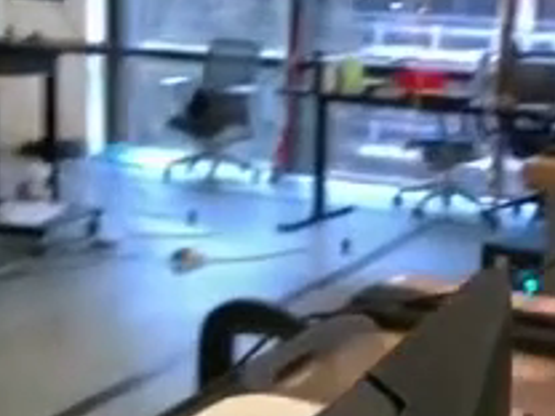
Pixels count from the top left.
Can you tell how far pixel (12,388) is from the camera in m?
Roughly 2.94 metres.
Depth estimate for pixel (409,212), please. Report lengths in m.
Around 4.83 metres.
i need the depth for pixel (340,113)
Report lengths in m.
5.04 metres or so.
